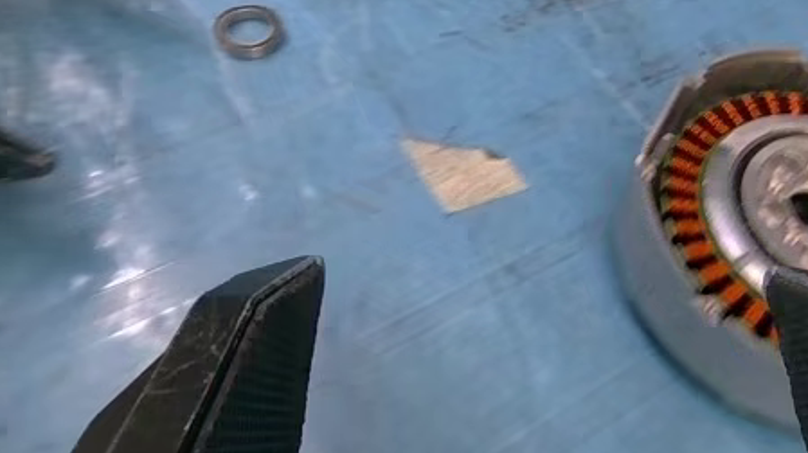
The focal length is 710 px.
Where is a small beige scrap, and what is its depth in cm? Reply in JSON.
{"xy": [461, 177], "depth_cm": 19.7}
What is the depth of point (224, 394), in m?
0.067
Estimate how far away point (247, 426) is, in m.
0.071
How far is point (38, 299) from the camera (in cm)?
16.5
